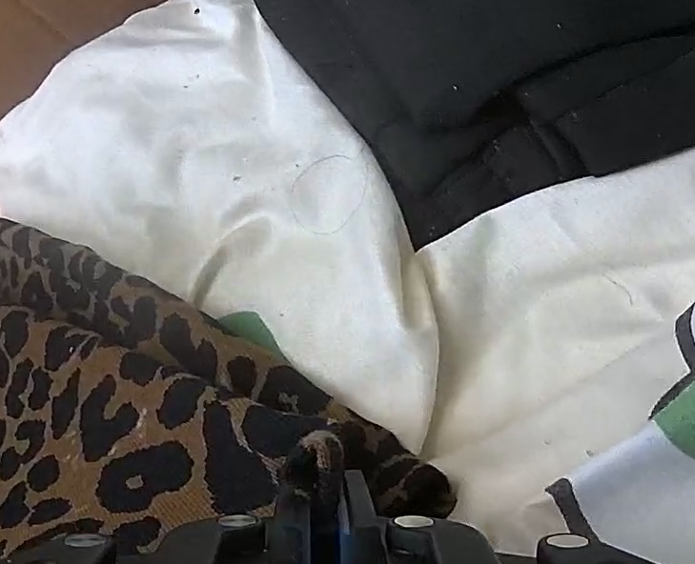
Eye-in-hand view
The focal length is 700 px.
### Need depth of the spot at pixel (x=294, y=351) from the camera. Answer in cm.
About 22.3 centimetres

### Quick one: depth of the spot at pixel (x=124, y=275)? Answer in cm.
About 26.4 centimetres

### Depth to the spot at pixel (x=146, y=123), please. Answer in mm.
About 332 millimetres

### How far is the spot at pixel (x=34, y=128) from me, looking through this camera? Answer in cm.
About 39.5 centimetres

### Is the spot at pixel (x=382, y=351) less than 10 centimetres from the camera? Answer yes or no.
No

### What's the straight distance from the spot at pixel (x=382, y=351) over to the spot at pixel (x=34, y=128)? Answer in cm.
About 29.9 centimetres

